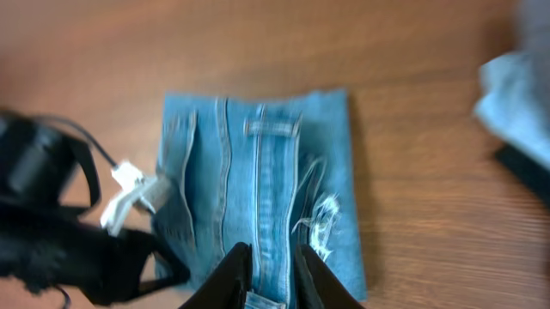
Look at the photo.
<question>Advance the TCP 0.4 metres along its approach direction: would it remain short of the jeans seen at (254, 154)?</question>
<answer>no</answer>
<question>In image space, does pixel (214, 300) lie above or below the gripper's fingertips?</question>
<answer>below</answer>
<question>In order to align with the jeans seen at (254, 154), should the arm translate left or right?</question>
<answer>left</answer>
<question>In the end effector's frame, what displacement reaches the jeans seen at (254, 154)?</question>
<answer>left 0.020 metres / down 0.054 metres / forward 0.200 metres</answer>
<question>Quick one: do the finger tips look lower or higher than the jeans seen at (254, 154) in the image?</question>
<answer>lower</answer>
